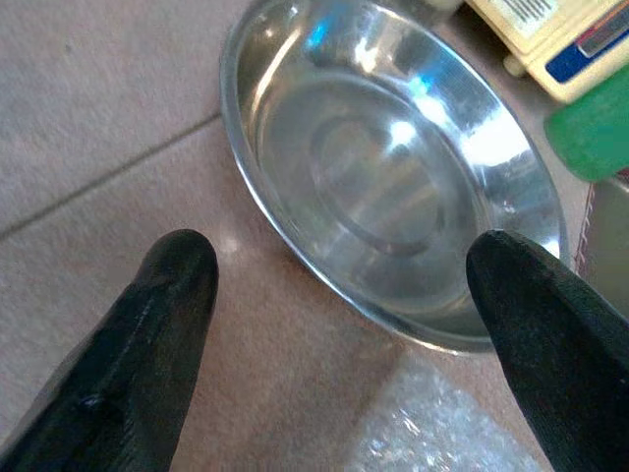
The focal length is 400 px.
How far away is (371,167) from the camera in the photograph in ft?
0.608

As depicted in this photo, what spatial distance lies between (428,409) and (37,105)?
0.518 ft

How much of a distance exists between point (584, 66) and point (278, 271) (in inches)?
9.68

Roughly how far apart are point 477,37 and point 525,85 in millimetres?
51

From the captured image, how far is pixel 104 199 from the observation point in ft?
0.397

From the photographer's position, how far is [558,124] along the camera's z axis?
0.280 metres

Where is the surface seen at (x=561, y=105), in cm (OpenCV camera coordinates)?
(17.9, -9.7, 28.6)

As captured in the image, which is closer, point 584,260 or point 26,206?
point 26,206

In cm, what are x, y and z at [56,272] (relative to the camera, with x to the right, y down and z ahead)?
(-7.2, 1.0, 10.8)

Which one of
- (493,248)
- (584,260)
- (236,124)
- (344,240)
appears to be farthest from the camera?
(584,260)

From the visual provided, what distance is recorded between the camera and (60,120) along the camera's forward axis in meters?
0.124

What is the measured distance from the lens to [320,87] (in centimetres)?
17.5

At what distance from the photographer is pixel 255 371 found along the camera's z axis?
12.0cm

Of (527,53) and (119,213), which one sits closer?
(119,213)

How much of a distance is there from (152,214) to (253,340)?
51 mm

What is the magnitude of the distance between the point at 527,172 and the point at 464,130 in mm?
37

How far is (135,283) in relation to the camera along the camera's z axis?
0.245 ft

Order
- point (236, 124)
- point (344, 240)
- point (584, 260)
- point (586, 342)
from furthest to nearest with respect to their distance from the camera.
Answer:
1. point (584, 260)
2. point (344, 240)
3. point (236, 124)
4. point (586, 342)

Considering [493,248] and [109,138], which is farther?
[109,138]

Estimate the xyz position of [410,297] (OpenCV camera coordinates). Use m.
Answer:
(0.036, 0.023, 0.152)

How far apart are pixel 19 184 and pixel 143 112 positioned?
46 mm

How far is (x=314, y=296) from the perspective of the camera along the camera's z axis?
13.9 cm

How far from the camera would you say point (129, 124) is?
13.4 centimetres
